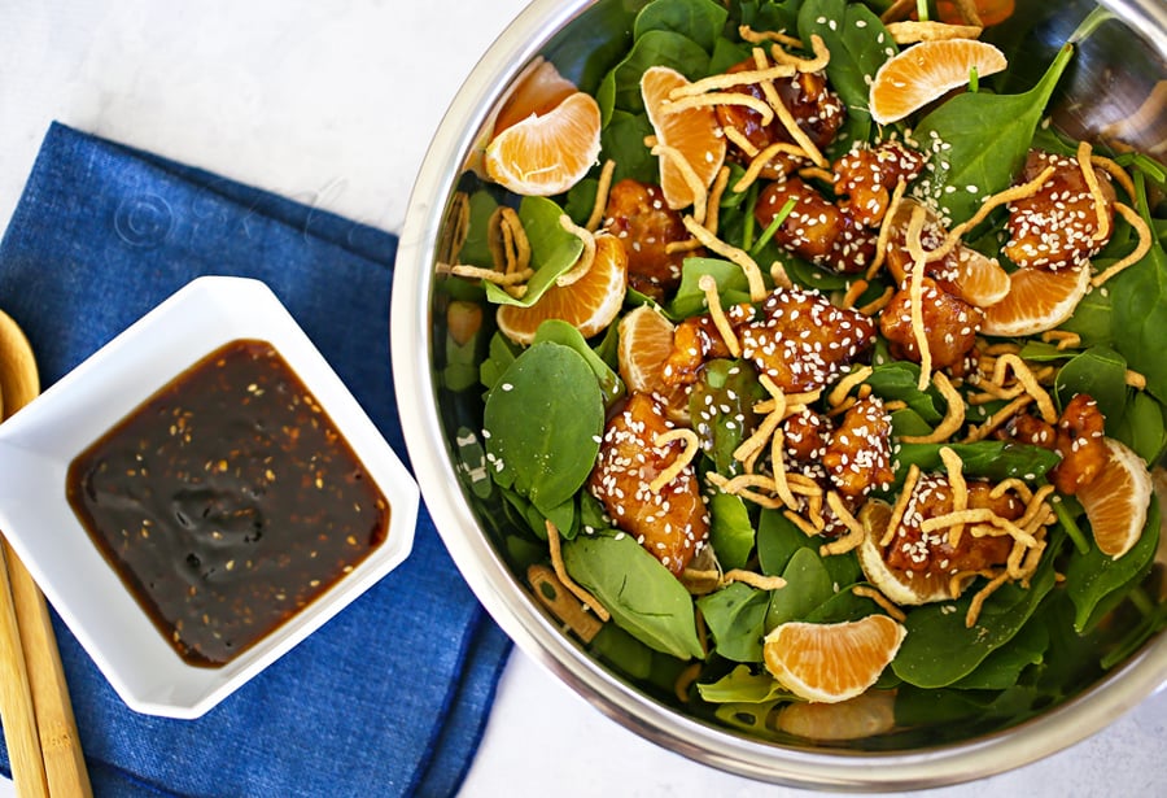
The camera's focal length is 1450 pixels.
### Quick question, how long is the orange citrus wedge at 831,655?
0.042 meters

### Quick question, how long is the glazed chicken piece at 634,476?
0.052 meters

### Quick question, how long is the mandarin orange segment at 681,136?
0.045 meters

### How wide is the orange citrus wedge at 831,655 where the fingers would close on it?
0.023 meters

